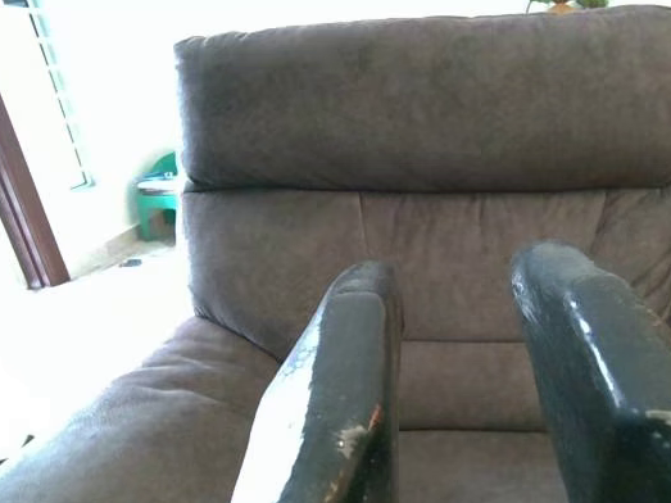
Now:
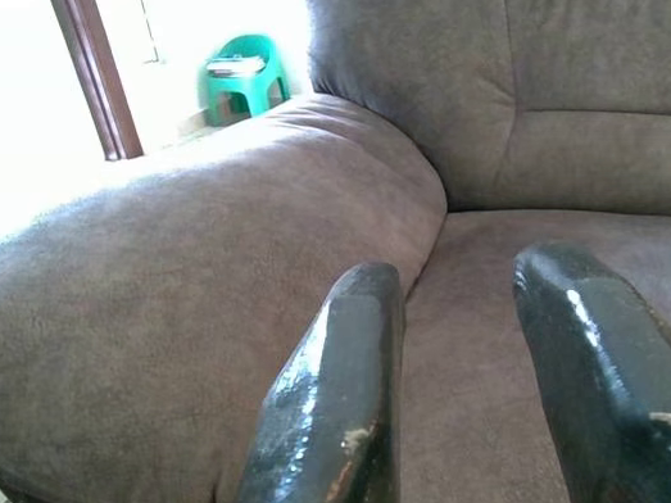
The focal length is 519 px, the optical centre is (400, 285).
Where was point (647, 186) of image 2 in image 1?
[516, 409]
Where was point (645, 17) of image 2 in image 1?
[496, 256]
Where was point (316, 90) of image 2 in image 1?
[197, 315]
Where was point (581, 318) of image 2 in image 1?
on the gripper
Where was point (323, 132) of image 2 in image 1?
[187, 400]
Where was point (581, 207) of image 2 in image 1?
[458, 429]
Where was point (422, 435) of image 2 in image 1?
out of view
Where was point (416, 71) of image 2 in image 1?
[287, 310]
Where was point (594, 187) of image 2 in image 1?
[467, 412]
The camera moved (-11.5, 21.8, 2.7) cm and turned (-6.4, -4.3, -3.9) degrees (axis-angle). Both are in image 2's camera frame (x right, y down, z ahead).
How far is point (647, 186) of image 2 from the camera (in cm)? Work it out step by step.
Same point in image 1: (516, 409)
Lens distortion: small
Without the rotation = (516, 409) rotated by (6.4, 4.3, 3.9) degrees = (548, 360)
Shift in y = 360 - 186 = 174 px
Pixels from centre = 360 - 285 = 75 px
Depth = (focal length * move down - pixels from centre * move ahead) / shift = (519 * 21.8 - 75 * 2.7) / 174 = (11314.2 - 202.5) / 174 = 11111.7 / 174 = 63.9 cm
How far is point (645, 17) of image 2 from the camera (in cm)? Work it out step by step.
Same point in image 1: (496, 256)
Lens distortion: small
Without the rotation = (496, 256) rotated by (6.4, 4.3, 3.9) degrees = (542, 204)
Shift in y = 204 - 17 = 187 px
Pixels from centre = 204 - 285 = -81 px
Depth = (focal length * move down - pixels from centre * move ahead) / shift = (519 * 21.8 - (-81) * 2.7) / 187 = (11314.2 - (-218.7)) / 187 = 11532.9 / 187 = 61.7 cm
